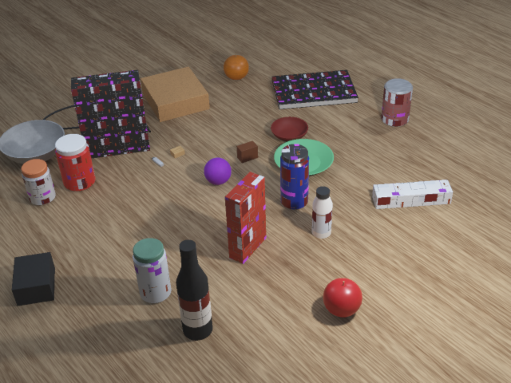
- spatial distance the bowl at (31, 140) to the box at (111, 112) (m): 0.27
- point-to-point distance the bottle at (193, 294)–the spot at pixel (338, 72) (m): 1.03
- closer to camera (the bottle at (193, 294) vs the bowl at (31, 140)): bottle
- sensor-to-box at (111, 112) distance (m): 1.82
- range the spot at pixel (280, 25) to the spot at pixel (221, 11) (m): 0.23
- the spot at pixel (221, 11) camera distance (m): 2.51
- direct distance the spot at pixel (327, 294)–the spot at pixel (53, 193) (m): 0.73
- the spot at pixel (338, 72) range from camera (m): 2.16
